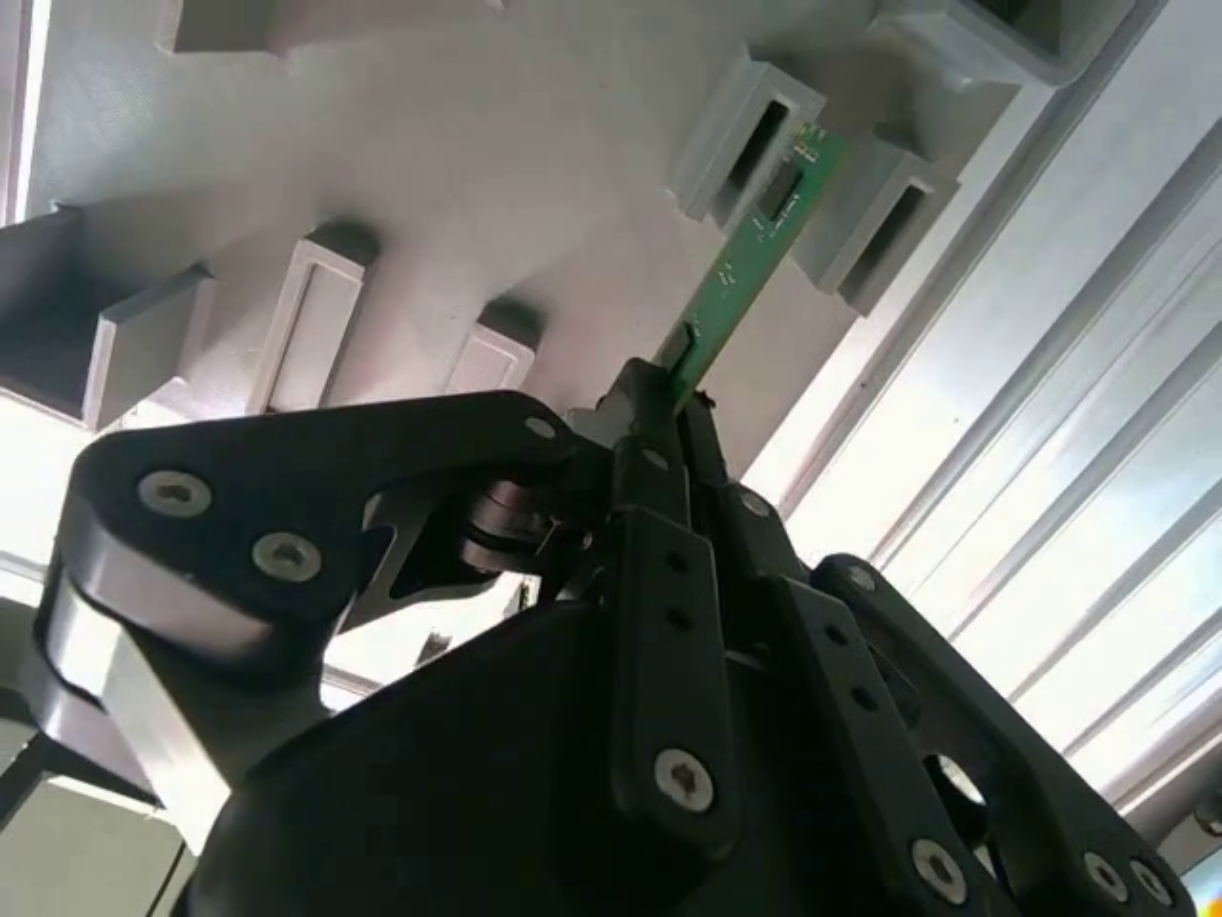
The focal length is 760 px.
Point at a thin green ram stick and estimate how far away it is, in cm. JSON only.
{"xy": [753, 253], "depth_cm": 15.4}
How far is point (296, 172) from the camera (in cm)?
18.8
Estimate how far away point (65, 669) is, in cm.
7.9
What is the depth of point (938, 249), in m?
0.199
